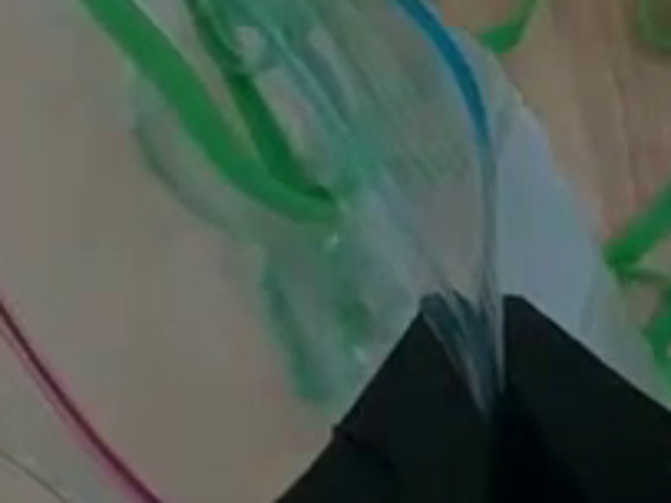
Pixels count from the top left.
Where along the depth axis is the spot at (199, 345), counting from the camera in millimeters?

214 mm

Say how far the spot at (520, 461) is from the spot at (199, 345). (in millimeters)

136 mm

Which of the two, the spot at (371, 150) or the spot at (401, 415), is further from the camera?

the spot at (371, 150)

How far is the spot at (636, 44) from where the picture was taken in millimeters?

211 mm

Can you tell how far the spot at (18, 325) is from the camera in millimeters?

220 mm

